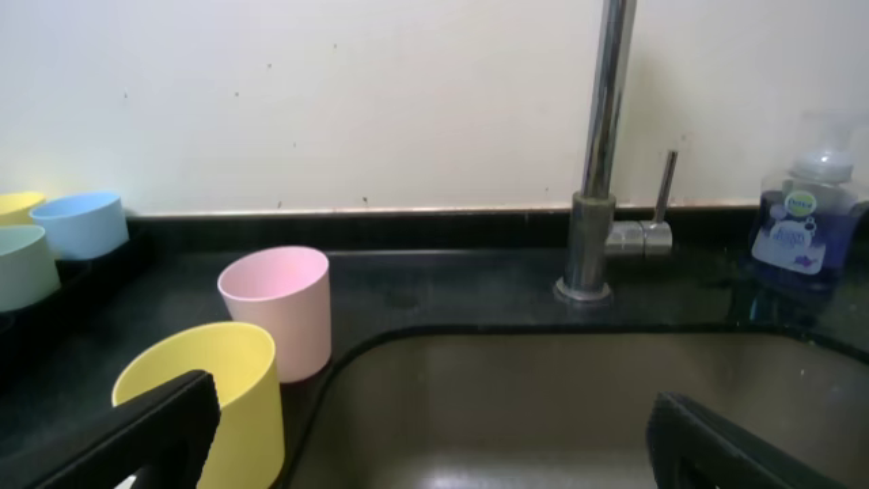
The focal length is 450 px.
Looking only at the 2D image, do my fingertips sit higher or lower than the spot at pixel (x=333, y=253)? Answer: lower
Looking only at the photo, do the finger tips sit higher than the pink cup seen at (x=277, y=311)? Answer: no
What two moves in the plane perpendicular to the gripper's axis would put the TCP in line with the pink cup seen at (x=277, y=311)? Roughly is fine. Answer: 104 millimetres left and 96 millimetres down
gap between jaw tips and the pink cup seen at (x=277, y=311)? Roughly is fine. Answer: 216 millimetres
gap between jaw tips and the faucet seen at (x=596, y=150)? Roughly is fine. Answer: 316 millimetres
